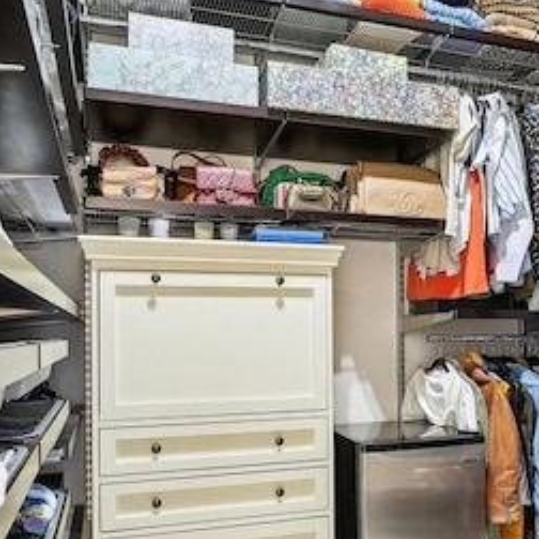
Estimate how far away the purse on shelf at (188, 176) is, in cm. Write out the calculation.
Edge pixels: (169, 165), (225, 165)
Physical size ≈ 19.9 cm
Size in pixels = 225 − 169 = 56 px
Focal length ≈ 630 px
Distance = focal length × physical size ÷ size in pixels = 630 × 19.9 ÷ 56 = 223.9 cm
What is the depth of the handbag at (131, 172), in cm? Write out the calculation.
Edge pixels: (99, 173), (164, 174)
Physical size ≈ 21.5 cm
Size in pixels = √((164 − 99)² + (174 − 173)²) = 65 px
Distance = focal length × physical size ÷ size in pixels = 630 × 21.5 ÷ 65 = 208.4 cm
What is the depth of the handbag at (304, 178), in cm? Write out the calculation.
Edge pixels: (258, 186), (340, 187)
Physical size ≈ 30.0 cm
Size in pixels = √((340 − 258)² + (187 − 186)²) = 82 px
Distance = focal length × physical size ÷ size in pixels = 630 × 30.0 ÷ 82 = 230.5 cm
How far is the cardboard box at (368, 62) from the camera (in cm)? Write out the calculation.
Edge pixels: (322, 54), (407, 71)
Physical size ≈ 30.2 cm
Size in pixels = √((407 − 322)² + (71 − 54)²) = 87 px
Distance = focal length × physical size ÷ size in pixels = 630 × 30.2 ÷ 87 = 218.7 cm
